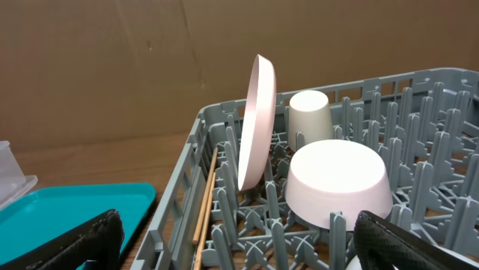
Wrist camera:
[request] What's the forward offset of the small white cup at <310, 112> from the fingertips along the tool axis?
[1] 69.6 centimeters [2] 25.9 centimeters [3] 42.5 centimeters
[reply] 2
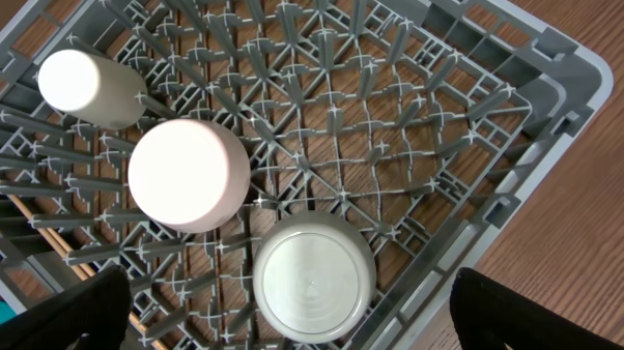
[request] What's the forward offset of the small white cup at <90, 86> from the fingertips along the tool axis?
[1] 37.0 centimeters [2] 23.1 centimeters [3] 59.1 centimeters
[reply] 2
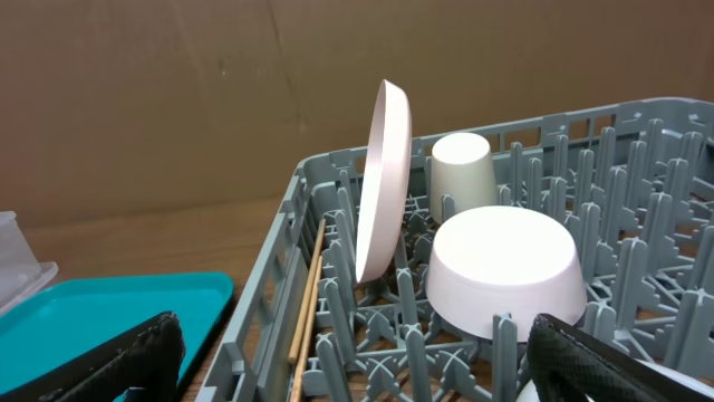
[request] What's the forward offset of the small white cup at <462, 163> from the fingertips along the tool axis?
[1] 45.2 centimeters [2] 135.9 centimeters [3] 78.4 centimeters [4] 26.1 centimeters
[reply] 4
